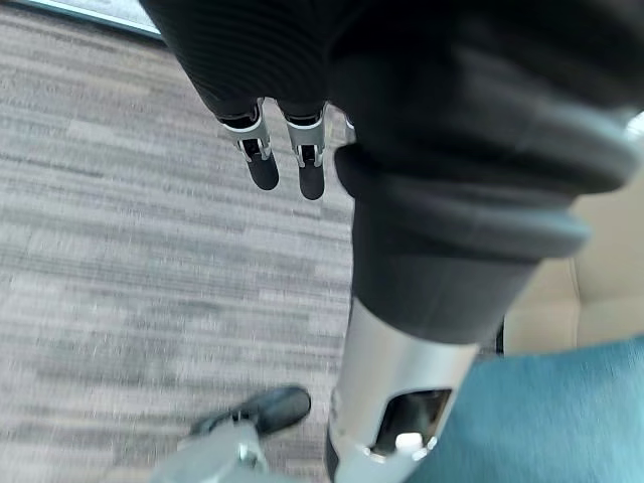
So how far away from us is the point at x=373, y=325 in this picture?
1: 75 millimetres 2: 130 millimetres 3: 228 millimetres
1
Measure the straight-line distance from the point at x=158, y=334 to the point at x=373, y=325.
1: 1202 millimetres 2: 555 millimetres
2
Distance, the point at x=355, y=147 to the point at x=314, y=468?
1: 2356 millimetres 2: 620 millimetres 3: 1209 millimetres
2
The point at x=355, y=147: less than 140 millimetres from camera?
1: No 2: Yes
2
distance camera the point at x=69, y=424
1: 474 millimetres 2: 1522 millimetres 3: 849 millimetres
1
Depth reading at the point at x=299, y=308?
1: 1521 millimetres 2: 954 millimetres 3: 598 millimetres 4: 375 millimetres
3
